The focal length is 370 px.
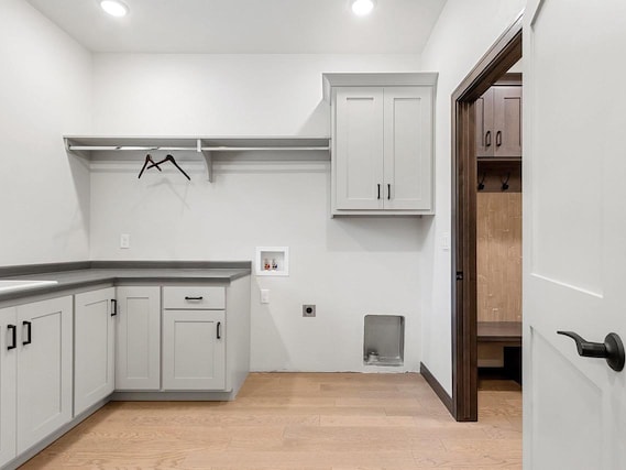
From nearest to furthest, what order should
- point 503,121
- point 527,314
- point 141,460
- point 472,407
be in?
point 527,314
point 141,460
point 472,407
point 503,121

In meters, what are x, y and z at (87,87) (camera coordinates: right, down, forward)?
(-1.78, -1.16, 2.96)

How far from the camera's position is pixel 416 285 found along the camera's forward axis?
3.00 m

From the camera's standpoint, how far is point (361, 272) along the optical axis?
301cm

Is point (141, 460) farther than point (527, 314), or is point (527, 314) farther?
point (141, 460)

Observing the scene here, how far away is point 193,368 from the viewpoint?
7.89 ft

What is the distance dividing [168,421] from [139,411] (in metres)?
0.27

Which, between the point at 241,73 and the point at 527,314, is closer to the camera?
the point at 527,314

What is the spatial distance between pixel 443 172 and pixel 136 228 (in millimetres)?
2375

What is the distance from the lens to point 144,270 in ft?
9.60

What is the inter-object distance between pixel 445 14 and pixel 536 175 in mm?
1834

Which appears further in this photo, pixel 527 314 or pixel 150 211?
pixel 150 211

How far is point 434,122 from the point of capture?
2.64m

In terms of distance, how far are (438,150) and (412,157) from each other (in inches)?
7.2

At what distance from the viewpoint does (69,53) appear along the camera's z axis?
2760 millimetres

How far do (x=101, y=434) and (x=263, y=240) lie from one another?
5.28 ft

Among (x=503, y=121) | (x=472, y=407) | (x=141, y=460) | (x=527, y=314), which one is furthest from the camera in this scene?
(x=503, y=121)

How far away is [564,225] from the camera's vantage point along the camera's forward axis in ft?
2.94

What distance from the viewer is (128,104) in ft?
9.89

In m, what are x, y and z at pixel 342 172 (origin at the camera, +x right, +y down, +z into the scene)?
(0.21, -0.45, 2.65)

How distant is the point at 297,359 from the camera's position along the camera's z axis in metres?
3.02

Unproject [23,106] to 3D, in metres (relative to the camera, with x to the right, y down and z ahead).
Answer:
(-1.81, -0.81, 2.35)

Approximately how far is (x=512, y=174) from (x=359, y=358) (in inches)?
74.2
